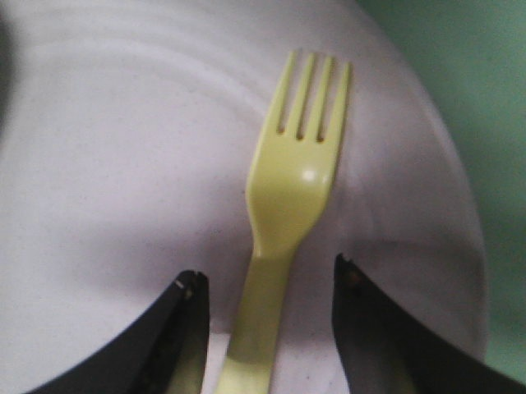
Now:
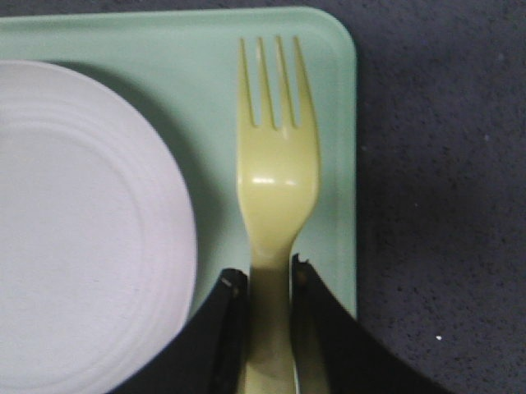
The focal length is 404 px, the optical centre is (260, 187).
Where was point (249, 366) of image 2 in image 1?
moved
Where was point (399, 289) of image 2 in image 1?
out of view
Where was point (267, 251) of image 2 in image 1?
moved
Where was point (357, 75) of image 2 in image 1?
out of view
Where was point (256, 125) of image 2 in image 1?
moved
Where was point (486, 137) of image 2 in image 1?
out of view
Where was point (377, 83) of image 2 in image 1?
out of view
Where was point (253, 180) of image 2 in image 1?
moved
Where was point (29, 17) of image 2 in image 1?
out of view
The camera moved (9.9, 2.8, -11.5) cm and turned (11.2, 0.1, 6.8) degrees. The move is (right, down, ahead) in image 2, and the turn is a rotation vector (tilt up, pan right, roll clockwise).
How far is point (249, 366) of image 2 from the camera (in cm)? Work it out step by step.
Same point in image 1: it moved, so can't triangulate
Depth by eye ≈ 10.6 cm
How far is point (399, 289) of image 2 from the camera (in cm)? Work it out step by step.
Same point in image 1: out of view, so can't triangulate
Depth by eye ≈ 24.1 cm
